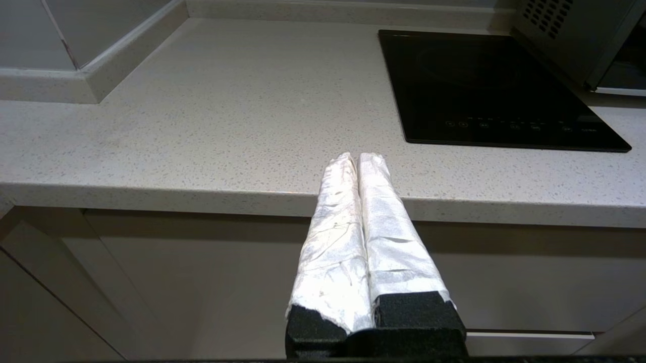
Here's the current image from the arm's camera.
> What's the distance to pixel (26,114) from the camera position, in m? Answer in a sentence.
Relative to the camera, pixel (26,114) sits at a depth of 0.485 m.
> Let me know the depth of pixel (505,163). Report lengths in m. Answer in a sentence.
Relative to the camera, pixel (505,163) sits at a depth of 0.430 m.
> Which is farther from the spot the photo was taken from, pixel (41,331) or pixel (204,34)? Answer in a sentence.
Of pixel (41,331) and pixel (204,34), the more distant from the viewpoint is pixel (204,34).
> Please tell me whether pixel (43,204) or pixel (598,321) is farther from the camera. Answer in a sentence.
When pixel (43,204) and pixel (598,321) are compared by camera distance, the farther is pixel (598,321).
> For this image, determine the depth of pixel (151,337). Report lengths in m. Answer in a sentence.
Pixel (151,337) lies at roughly 0.774 m from the camera.
